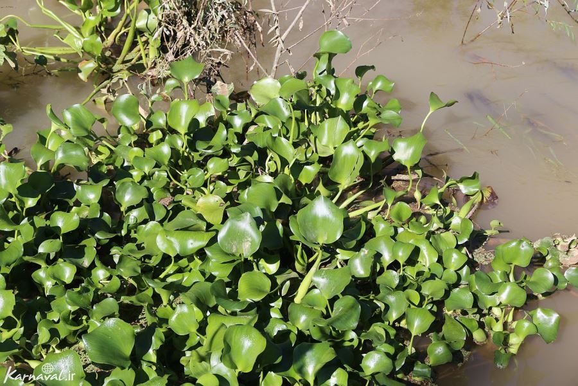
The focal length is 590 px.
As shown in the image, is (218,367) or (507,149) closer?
(218,367)

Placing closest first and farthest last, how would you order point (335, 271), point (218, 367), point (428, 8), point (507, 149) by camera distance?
1. point (218, 367)
2. point (335, 271)
3. point (507, 149)
4. point (428, 8)

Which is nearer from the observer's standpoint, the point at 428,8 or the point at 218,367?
the point at 218,367

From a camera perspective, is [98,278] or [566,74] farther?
[566,74]

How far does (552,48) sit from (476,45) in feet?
1.33

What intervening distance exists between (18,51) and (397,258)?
224 centimetres

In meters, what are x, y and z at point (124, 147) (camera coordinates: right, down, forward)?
(-0.59, -0.16, 2.12)

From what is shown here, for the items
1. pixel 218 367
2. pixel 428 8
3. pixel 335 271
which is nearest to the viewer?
pixel 218 367

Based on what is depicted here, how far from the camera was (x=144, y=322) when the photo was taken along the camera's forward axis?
1.79 metres

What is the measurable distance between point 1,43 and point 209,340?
2.03m

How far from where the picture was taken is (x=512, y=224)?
2260mm

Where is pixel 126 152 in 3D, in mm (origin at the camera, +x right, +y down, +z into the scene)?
(-585, -147, 2117)

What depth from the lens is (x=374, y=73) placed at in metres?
2.96

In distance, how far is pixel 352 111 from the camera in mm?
2652

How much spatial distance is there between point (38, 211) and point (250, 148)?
2.46ft

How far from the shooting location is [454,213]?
212 cm

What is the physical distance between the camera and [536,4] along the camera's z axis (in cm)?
345

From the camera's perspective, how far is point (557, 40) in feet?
10.6

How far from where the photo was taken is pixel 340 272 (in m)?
1.63

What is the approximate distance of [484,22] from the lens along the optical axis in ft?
10.9

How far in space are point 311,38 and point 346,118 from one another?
105cm

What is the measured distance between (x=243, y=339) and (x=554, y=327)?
0.99 m

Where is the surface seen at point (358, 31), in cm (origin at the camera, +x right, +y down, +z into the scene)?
(38, -88, 321)
